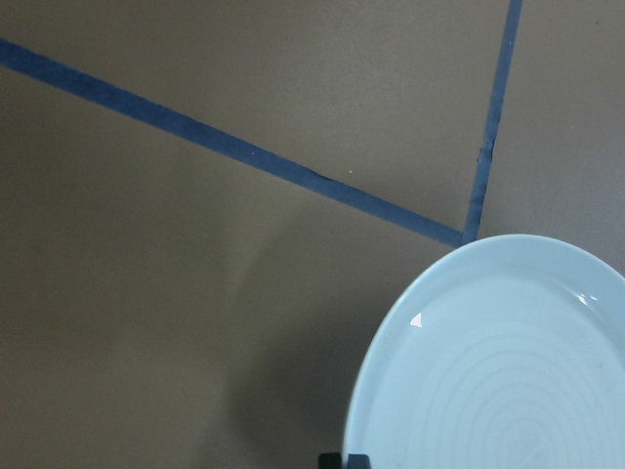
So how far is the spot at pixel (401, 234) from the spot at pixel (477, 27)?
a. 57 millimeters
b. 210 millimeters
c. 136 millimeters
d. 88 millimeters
c
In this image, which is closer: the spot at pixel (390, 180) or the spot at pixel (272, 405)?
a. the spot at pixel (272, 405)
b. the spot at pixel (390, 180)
a
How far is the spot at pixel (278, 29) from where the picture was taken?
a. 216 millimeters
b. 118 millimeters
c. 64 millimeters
a
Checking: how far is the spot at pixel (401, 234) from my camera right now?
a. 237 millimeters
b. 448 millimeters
a
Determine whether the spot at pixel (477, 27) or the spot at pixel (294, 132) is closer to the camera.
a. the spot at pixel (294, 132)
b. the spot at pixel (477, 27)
a
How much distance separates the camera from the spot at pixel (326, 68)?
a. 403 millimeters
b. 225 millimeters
b
